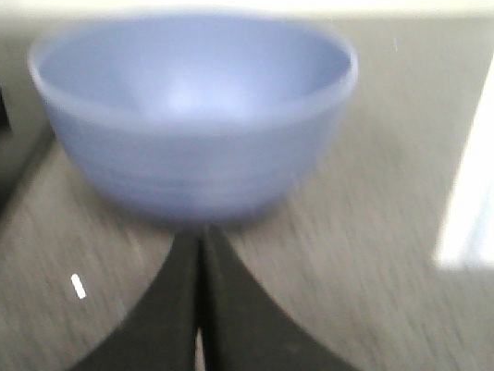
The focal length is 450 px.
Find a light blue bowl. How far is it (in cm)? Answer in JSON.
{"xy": [194, 116], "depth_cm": 27.5}
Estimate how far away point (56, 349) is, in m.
0.166
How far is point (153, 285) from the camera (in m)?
0.086
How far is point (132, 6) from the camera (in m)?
0.556
